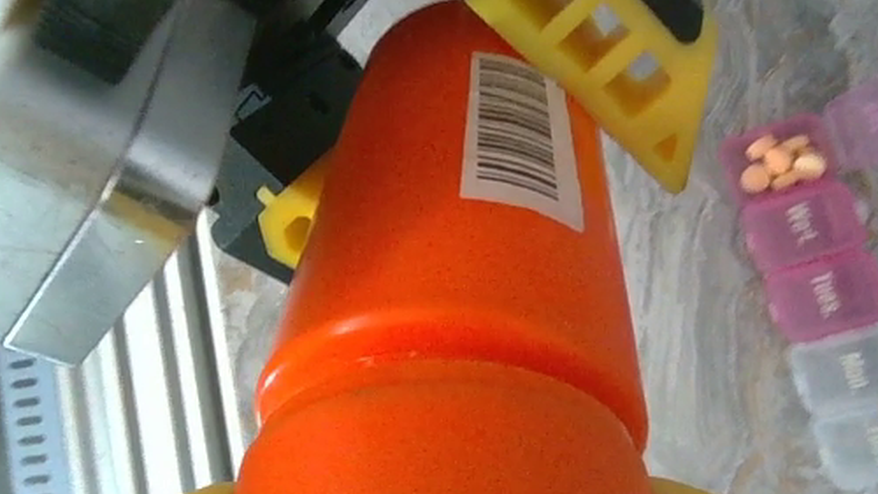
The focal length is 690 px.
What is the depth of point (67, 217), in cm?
6.8
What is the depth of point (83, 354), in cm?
8.7
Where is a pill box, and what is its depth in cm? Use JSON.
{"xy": [796, 227], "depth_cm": 26.6}
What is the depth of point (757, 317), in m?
0.289
